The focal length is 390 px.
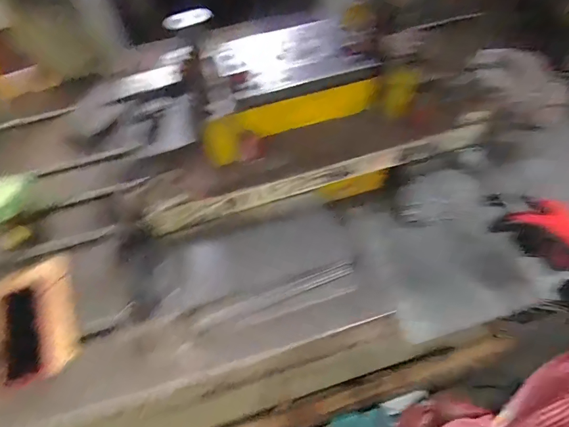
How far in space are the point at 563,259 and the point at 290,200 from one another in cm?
39.2

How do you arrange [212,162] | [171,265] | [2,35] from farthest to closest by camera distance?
1. [2,35]
2. [212,162]
3. [171,265]

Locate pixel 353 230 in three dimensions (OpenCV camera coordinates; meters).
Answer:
(0.124, 0.030, 0.705)

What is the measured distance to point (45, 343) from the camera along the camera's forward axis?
2.021 ft

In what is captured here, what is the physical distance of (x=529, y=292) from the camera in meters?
0.620

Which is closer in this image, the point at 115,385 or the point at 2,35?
the point at 115,385

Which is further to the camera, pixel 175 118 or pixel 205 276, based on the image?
pixel 175 118

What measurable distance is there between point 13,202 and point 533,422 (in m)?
0.718

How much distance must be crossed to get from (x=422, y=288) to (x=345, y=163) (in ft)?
0.802

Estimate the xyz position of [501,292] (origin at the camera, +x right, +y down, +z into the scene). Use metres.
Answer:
(0.348, 0.126, 0.624)

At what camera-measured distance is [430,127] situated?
2.377 ft

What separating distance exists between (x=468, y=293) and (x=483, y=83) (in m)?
0.517

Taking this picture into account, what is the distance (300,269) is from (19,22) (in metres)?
1.064

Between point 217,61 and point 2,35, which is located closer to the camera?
point 217,61

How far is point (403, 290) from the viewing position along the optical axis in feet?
2.145

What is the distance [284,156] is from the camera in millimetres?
650

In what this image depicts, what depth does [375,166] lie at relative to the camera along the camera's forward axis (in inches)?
26.36

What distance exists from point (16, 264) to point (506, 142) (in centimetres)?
97.7

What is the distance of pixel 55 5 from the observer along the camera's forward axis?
39.78 inches

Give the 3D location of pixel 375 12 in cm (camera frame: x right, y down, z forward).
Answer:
(19.5, -43.1, 83.6)

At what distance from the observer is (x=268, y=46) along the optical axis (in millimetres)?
662

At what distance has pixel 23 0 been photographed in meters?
1.024

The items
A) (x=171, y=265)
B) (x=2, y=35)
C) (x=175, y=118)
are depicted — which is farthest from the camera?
(x=2, y=35)
